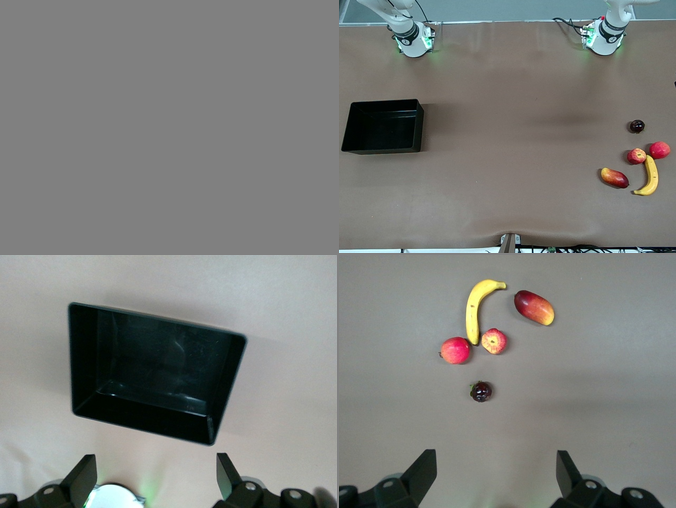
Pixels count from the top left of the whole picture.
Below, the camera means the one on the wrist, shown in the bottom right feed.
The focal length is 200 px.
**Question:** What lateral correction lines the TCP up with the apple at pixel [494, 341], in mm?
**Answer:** To be in line with the apple at pixel [494, 341], the fingertips should slide 31 millimetres left.

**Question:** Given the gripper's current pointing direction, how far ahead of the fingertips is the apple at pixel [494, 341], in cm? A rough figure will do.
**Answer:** For the fingertips to be even with the apple at pixel [494, 341], the arm must advance 40 centimetres.

